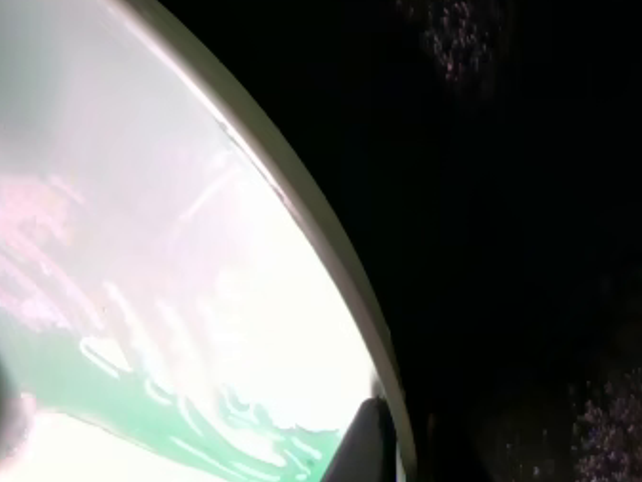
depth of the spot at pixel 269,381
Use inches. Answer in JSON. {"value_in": 4.0}
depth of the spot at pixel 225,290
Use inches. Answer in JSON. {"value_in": 3.8}
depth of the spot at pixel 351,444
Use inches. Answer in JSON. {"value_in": 3.0}
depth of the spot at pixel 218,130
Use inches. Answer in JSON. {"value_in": 3.3}
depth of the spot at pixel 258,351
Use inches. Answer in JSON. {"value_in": 3.9}
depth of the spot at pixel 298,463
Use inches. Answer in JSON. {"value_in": 4.3}
